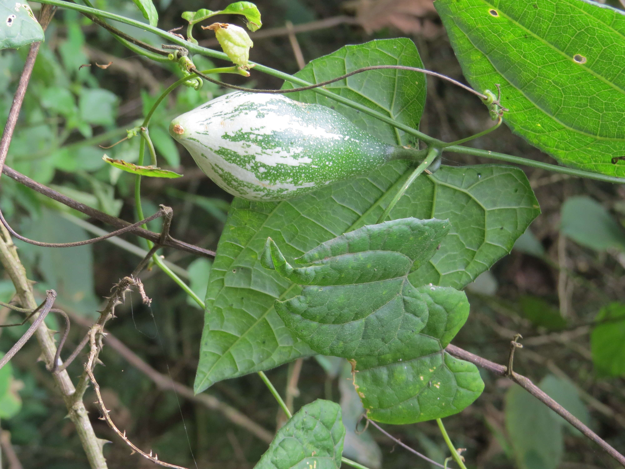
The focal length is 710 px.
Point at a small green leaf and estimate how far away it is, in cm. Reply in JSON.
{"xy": [382, 318], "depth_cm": 20.0}
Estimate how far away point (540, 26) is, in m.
0.203
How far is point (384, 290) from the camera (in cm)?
19.7
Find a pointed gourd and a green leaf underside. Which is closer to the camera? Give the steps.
Pointed gourd: at (278, 146), depth ≈ 19.1 cm
Green leaf underside: at (344, 212), depth ≈ 22.3 cm
Compare the depths: 19.1 < 22.3
Answer: pointed gourd
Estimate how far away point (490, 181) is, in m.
0.227
